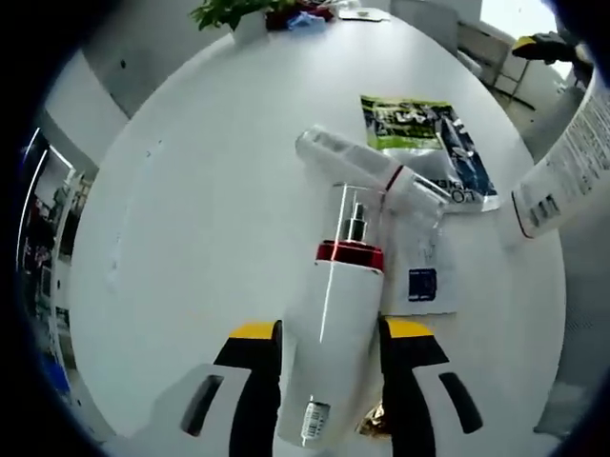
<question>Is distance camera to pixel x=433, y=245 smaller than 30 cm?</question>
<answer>Yes</answer>
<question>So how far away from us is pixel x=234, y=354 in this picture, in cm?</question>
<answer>~6.9 cm</answer>
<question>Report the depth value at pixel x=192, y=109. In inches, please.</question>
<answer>~10.4 in</answer>
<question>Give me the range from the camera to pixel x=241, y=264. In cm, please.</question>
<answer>~14.8 cm</answer>
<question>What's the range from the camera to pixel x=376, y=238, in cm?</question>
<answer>~12.0 cm</answer>
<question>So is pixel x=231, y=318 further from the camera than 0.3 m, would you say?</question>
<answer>No</answer>
